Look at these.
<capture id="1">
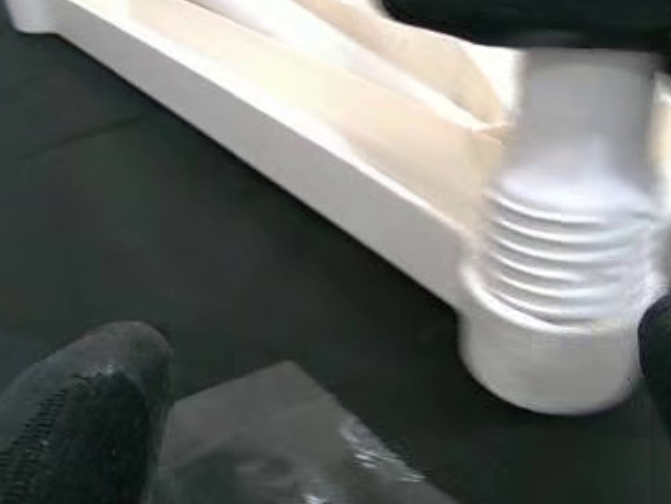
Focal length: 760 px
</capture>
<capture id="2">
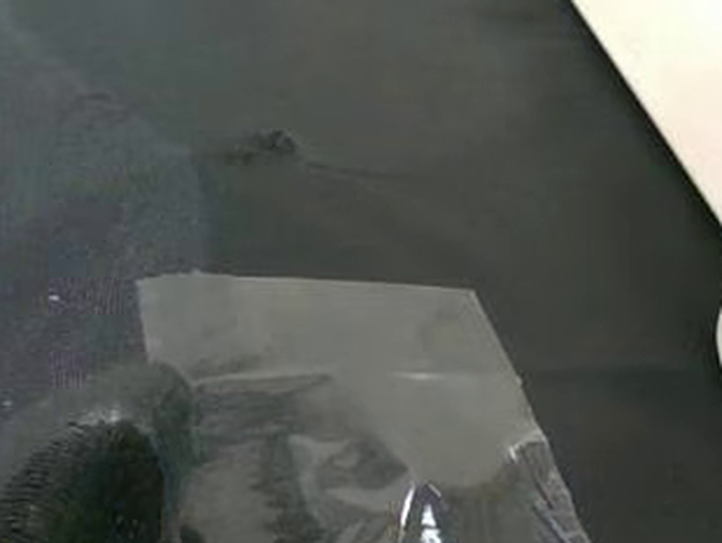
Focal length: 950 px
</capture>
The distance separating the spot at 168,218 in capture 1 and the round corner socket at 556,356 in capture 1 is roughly 17.9 cm.
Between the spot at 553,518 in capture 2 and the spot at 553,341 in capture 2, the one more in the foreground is the spot at 553,518 in capture 2.
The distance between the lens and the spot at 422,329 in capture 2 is 19.3 cm.
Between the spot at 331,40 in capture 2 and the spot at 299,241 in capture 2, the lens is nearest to the spot at 299,241 in capture 2.
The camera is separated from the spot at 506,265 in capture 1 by 19.4 cm.
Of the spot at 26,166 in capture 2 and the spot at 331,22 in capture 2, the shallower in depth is the spot at 26,166 in capture 2.
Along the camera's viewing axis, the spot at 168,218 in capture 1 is 31.8 cm out.
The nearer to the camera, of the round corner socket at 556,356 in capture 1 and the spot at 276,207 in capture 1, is the round corner socket at 556,356 in capture 1.
